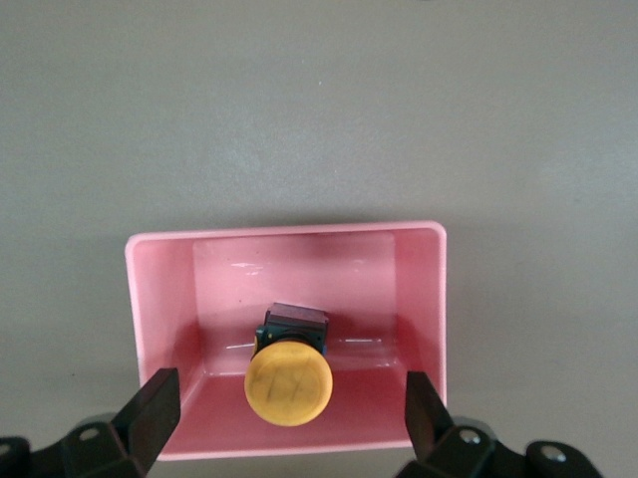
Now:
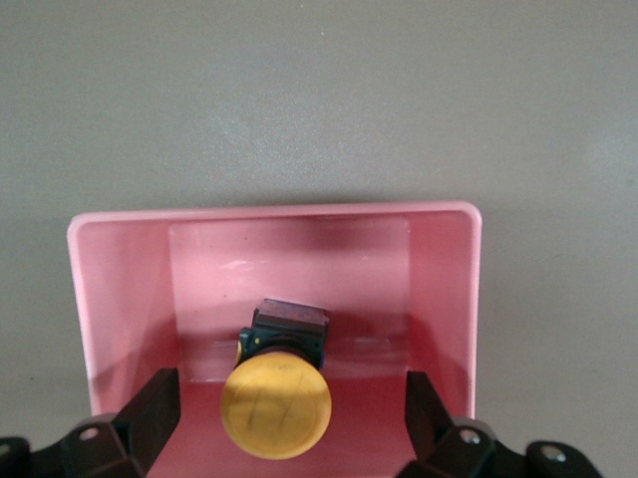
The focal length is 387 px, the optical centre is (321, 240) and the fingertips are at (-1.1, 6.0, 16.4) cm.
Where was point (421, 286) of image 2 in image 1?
[404, 290]
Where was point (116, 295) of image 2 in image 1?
[158, 300]
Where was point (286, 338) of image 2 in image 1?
[294, 332]
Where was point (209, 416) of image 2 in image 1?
[227, 402]
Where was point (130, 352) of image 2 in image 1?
[167, 348]
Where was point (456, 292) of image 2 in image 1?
[430, 294]
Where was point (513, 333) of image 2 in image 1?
[484, 330]
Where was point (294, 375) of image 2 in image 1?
[303, 357]
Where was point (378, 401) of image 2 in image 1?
[371, 388]
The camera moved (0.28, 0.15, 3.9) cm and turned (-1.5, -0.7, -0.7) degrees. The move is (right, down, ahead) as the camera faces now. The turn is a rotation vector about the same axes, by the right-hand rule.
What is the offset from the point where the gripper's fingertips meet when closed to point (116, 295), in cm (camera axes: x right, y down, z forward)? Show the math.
Match in image 1: (158, 300)
Lens distortion: small
With the camera's turn undone = (158, 300) rotated by (1.5, 0.7, 0.7) degrees = (163, 287)
Parallax in x = 163 - 116 = 47 px
Pixels from centre = 163 - 321 = -158 px
Depth = (focal length * move right - pixels from centre * move ahead) / parallax = (387 * 0.28 - (-158) * 3.9) / 47 = (108.36 - (-616.2)) / 47 = 724.56 / 47 = 15.4 cm
Right of the camera = (x - centre x) * depth / focal length = (116 - 321) * 15.4 / 387 = -8.2 cm
Down from the camera = (y - centre y) * depth / focal length = (295 - 240) * 15.4 / 387 = 2.2 cm
From the fingertips = (right, down, depth) - fingertips = (-8.2, 2.2, 15.4) - (-1.1, 6.0, 16.4) = (-7.1, -3.8, -1.0) cm
Is that point where the fingertips would close? no
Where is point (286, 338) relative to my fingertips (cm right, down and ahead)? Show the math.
Match in image 1: (294, 332)
Lens distortion: small
With the camera's turn undone = (294, 332) rotated by (1.5, 0.7, 0.7) degrees = (298, 321)
Parallax in y = 321 - 338 = -17 px
Pixels from centre = 321 - 240 = 81 px
Depth = (focal length * move down - pixels from centre * move ahead) / parallax = (387 * 0.15 - 81 * 3.9) / (-17) = (58.05 - 315.9) / (-17) = -257.85 / (-17) = 15.2 cm
Right of the camera = (x - centre x) * depth / focal length = (286 - 321) * 15.2 / 387 = -1.4 cm
Down from the camera = (y - centre y) * depth / focal length = (338 - 240) * 15.2 / 387 = 3.8 cm
From the fingertips = (right, down, depth) - fingertips = (-1.4, 3.8, 15.2) - (-1.1, 6.0, 16.4) = (-0.3, -2.2, -1.2) cm
Is that point where the fingertips would close? no
